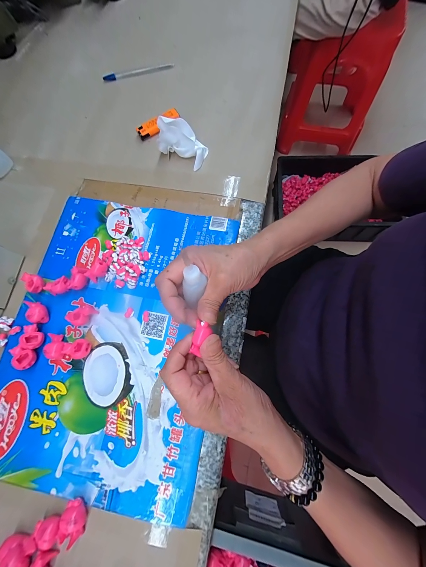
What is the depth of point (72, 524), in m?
0.232
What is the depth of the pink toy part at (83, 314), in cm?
30.5
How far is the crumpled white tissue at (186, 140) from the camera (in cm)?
35.9
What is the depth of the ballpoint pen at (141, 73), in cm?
44.2
